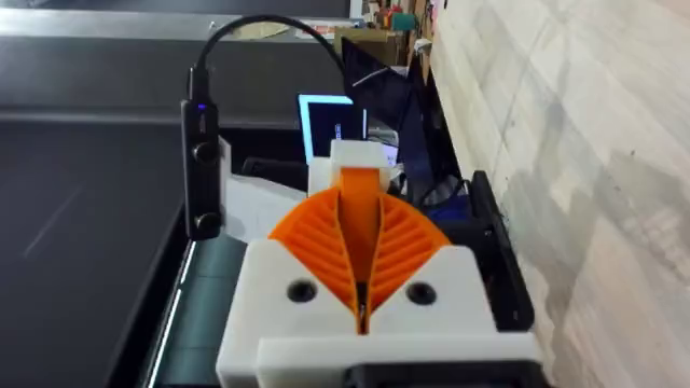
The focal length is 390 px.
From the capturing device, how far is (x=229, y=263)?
444.7 centimetres

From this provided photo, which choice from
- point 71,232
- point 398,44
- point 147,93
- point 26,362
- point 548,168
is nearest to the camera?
point 548,168

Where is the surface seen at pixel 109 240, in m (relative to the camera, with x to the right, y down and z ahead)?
(-1.969, 0.431, 3.228)

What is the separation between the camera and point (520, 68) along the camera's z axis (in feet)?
1.265

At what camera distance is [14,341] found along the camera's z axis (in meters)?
2.623

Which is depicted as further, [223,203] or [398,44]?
[398,44]

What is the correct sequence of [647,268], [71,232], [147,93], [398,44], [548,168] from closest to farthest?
[647,268]
[548,168]
[398,44]
[71,232]
[147,93]

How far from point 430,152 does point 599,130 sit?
64.4 cm

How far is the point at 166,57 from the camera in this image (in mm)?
3446

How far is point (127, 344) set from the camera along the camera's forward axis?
273.2 centimetres

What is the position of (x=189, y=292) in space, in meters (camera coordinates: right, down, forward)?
(-1.693, 1.102, 4.161)

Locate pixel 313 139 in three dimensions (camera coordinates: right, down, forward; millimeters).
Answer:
(-211, -284, 2286)

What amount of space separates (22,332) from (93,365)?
58.5 centimetres

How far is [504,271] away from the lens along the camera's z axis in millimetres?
389

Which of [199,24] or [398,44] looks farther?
[199,24]

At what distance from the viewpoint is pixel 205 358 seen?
12.382 ft

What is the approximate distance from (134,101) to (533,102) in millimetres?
4015

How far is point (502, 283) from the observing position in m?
0.391

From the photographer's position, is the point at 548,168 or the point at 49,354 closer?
the point at 548,168

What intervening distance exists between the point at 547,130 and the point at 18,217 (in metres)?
4.096

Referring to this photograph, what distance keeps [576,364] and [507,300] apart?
101 mm

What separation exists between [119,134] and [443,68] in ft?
13.428

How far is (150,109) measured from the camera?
3.704m
